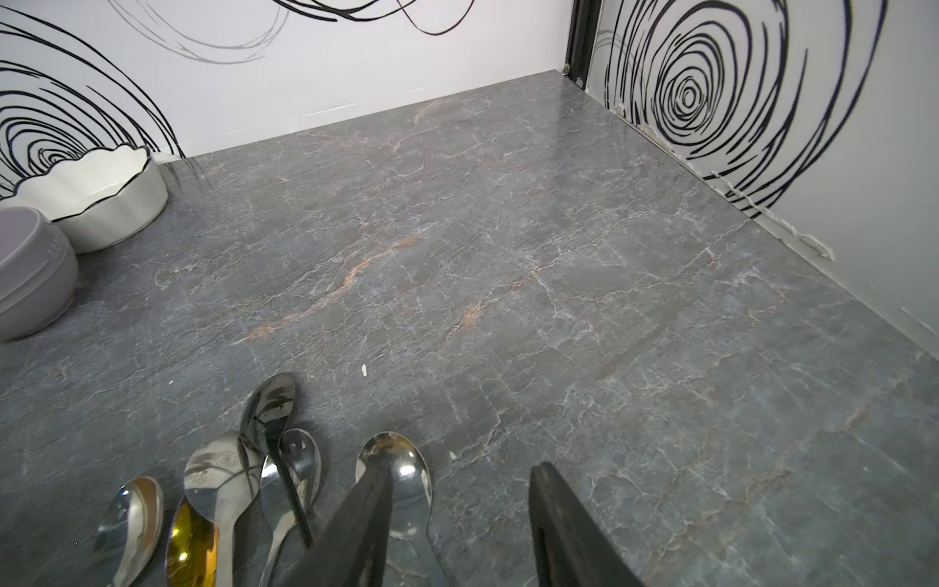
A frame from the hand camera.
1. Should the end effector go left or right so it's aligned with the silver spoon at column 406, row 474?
left
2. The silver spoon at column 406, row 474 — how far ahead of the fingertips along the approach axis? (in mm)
59 millimeters
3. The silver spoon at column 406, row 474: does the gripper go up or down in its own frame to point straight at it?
down
